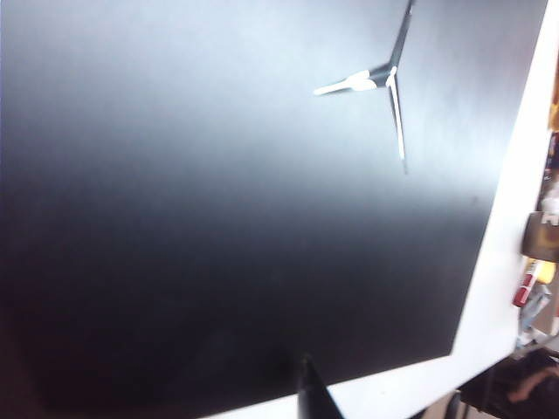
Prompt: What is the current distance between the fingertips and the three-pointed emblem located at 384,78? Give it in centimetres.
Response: around 9.0 cm

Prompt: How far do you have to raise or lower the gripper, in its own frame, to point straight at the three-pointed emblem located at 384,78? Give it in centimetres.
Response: 5.6 cm up

